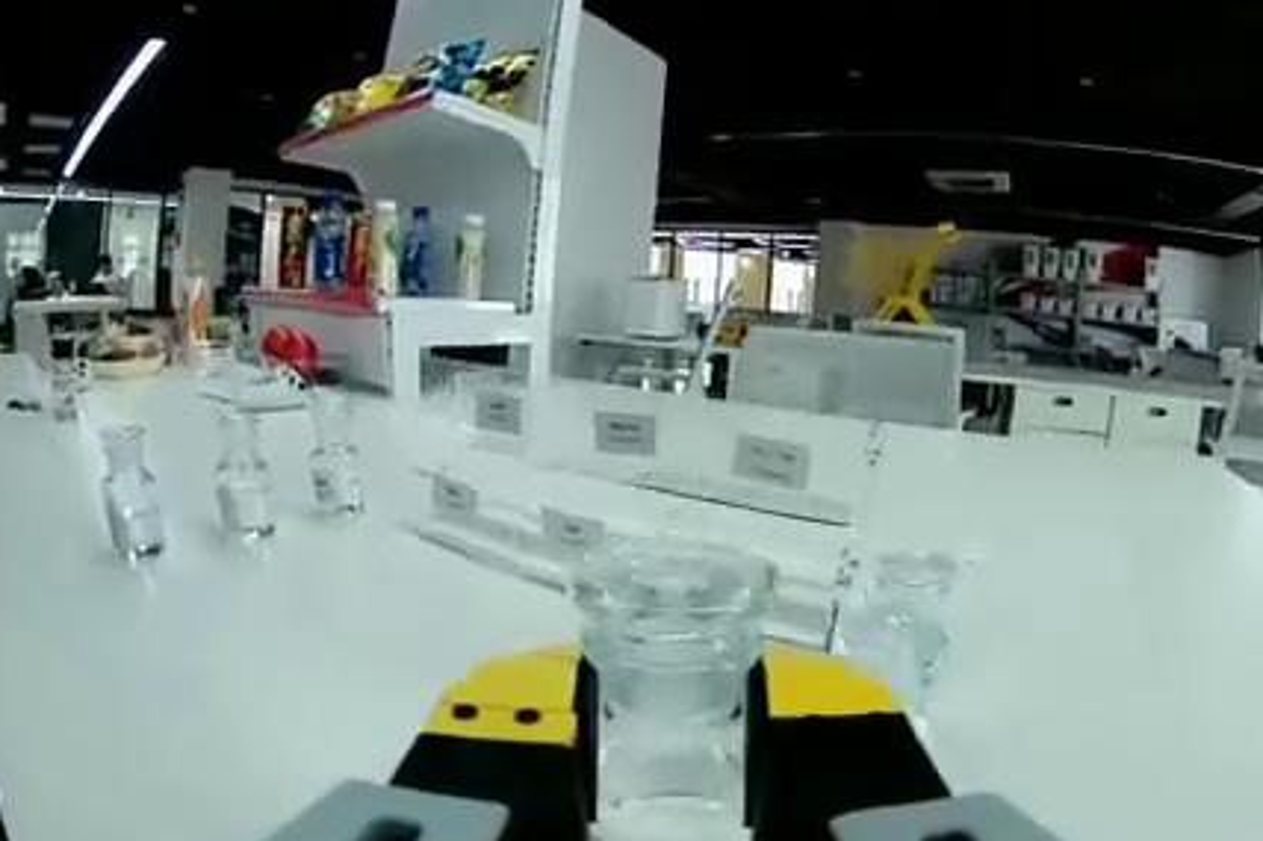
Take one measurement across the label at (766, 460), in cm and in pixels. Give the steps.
True span ≈ 4.5 cm
Edge pixels: (736, 456), (806, 467)
Apparent span = √((806 - 736)² + (467 - 456)²) = 71 px
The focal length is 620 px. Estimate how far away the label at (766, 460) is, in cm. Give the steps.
Depth = focal length × true span / apparent span = 620 × 4.5 / 71 = 39.3 cm
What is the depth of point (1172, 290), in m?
4.813
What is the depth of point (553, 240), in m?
1.272
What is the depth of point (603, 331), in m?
3.483
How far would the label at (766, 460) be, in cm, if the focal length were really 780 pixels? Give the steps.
Depth = focal length × true span / apparent span = 780 × 4.5 / 71 = 49.4 cm
